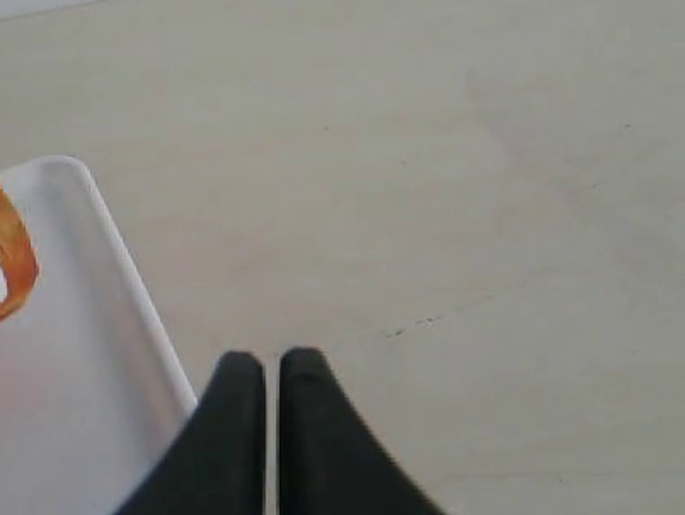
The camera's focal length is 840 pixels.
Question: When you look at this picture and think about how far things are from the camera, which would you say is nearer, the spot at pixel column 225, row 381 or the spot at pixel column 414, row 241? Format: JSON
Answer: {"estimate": "spot at pixel column 225, row 381"}

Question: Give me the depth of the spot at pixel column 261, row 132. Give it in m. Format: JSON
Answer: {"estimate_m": 0.48}

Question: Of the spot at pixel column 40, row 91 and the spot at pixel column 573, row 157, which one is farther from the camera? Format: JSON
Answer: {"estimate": "spot at pixel column 40, row 91"}

